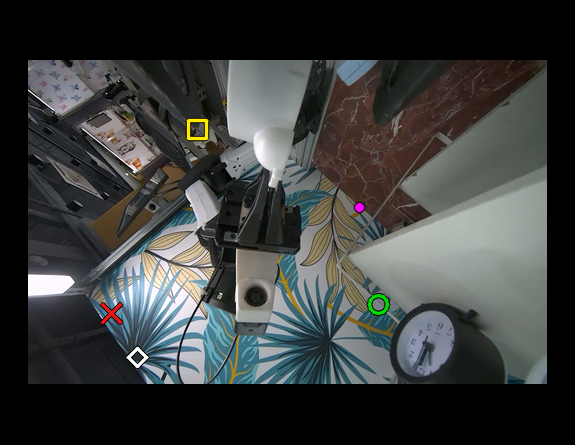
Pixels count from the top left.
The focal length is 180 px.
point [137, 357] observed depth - 598 millimetres
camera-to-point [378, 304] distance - 701 millimetres
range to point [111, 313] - 635 millimetres
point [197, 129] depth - 1268 millimetres
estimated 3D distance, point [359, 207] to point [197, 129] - 1183 millimetres
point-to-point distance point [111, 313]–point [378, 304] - 966 millimetres
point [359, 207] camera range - 815 millimetres
